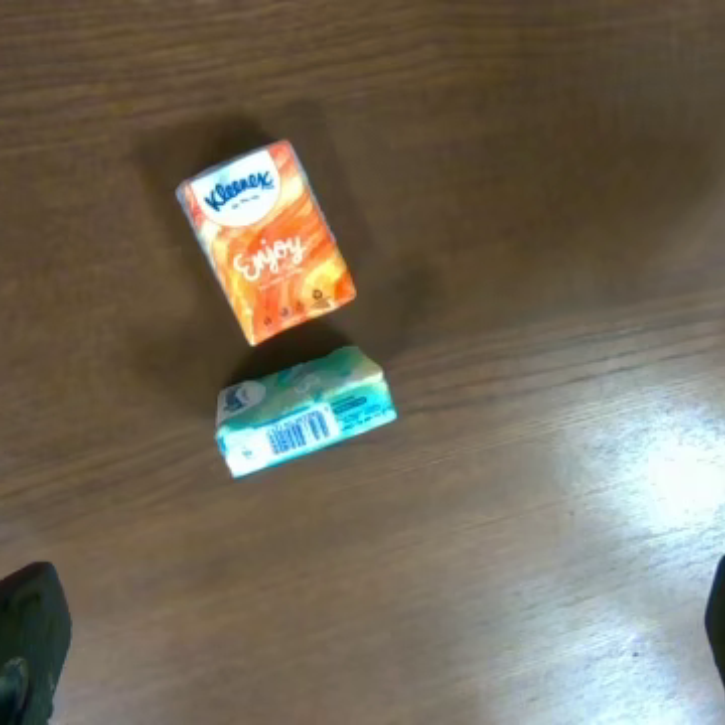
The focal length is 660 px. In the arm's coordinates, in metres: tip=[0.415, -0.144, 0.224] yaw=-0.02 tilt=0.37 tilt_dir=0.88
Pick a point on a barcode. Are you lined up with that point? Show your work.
Barcode: at (303, 431)
Spot straight below the gripper: (277, 352)
Gap right in the image: about 0.008 m
Gap up in the image: about -0.026 m
Image right, in the arm's axes = (cos(yaw), sin(yaw)) = (cos(-0.02), sin(-0.02)) = (1.000, -0.020)
Image up, in the arm's axes = (-sin(yaw), cos(yaw)) = (0.020, 1.000)
Move = gap right * image right + gap up * image up = 0.008 * (1.000, -0.020) + (-0.026) * (0.020, 1.000) = (0.007, -0.026) m
Target = tip + move = (0.415, -0.144) + (0.007, -0.026) = (0.422, -0.170) m
Length of the move = sqrt(0.007^2 + (-0.026)^2) = 0.027 m
Lined up (within 0.02 m)? 0.027 >= 0.02, so no
